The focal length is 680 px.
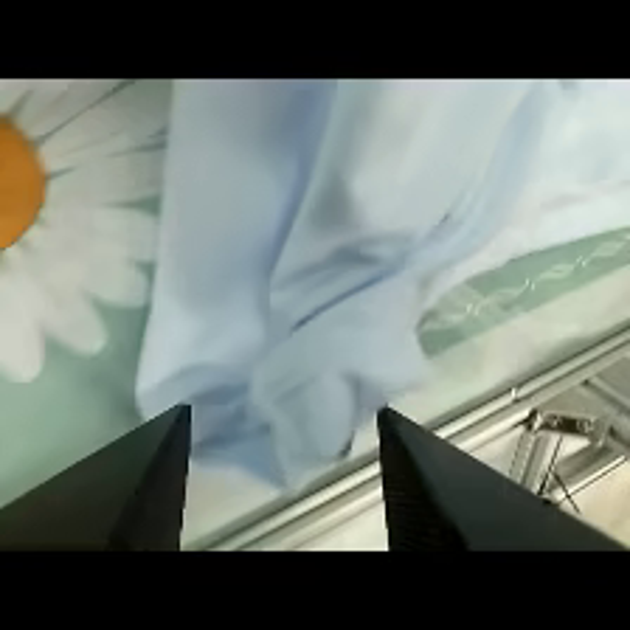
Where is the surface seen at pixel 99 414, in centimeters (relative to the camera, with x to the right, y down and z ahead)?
(-6.6, 3.0, 22.9)

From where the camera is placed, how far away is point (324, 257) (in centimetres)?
24.5

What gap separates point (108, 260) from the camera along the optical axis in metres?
0.197

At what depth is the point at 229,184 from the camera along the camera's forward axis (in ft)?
0.667

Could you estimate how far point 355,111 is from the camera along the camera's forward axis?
21.3 centimetres

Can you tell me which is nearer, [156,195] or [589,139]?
[156,195]

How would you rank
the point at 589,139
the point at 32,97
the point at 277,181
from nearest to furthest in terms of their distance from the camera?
1. the point at 32,97
2. the point at 277,181
3. the point at 589,139

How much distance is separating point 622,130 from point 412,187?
0.123 meters

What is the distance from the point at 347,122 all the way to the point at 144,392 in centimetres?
11.3

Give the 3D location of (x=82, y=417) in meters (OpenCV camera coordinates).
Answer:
(-0.070, 0.031, 0.226)

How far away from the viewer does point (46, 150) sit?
0.553ft

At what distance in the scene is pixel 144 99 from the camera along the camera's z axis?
0.174 m

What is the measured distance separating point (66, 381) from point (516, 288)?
21.8 cm

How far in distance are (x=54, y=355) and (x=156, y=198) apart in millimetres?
58

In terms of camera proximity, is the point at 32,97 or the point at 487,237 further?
the point at 487,237

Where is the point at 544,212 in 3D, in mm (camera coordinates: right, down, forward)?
(113, -52, 306)

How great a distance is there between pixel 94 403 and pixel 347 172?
114mm

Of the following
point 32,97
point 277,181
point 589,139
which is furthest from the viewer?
point 589,139

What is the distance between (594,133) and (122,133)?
21.2cm

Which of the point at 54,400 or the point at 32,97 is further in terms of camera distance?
the point at 54,400

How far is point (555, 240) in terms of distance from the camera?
12.77 inches

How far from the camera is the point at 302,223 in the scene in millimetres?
229

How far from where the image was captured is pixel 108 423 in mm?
234
